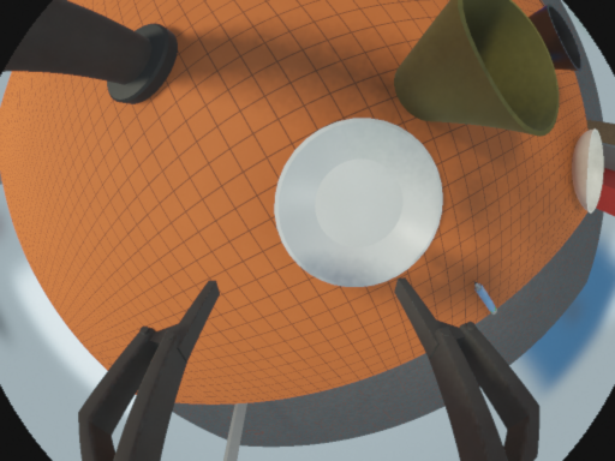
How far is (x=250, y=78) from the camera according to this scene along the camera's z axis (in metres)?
0.145

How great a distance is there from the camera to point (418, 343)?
25.8 centimetres

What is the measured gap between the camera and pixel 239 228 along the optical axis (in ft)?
0.631

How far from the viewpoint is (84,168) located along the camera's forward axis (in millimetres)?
161

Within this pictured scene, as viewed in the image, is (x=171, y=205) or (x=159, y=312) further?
(x=159, y=312)

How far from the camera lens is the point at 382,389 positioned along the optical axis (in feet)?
5.833

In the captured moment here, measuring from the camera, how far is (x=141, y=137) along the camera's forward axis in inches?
6.17

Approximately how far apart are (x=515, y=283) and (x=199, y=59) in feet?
1.706

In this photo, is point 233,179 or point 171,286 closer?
point 233,179

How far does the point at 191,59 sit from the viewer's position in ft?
0.435

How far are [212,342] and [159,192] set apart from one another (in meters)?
0.211

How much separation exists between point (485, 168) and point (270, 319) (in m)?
0.299

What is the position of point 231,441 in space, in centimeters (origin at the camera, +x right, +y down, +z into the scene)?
(-55.0, 151.9, 93.0)

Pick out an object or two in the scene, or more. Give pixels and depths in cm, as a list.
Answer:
- marker (485,298): 21.8 cm
- cup (465,78): 6.1 cm
- plate (358,202): 18.0 cm

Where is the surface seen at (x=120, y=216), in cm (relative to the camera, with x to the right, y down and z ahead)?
(-22.3, -1.6, 18.6)

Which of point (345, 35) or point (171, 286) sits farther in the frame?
point (171, 286)

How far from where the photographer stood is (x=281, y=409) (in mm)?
1943

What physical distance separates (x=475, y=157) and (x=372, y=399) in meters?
2.722
